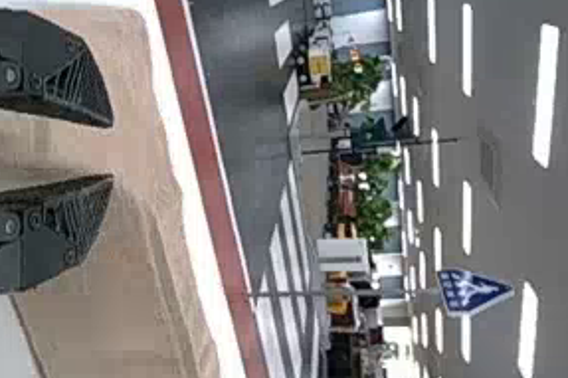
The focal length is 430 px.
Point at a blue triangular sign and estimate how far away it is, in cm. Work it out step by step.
Location: (472, 293)
Endpoints: (442, 292), (513, 292)
Apparent size = 513 − 442 = 71 px
Real size ≈ 48.8 cm
Depth = focal length × real size / apparent size = 430 × 48.8 / 71 = 295.5 cm
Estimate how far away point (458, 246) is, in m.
7.410
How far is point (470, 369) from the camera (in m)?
6.788
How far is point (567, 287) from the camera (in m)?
3.665
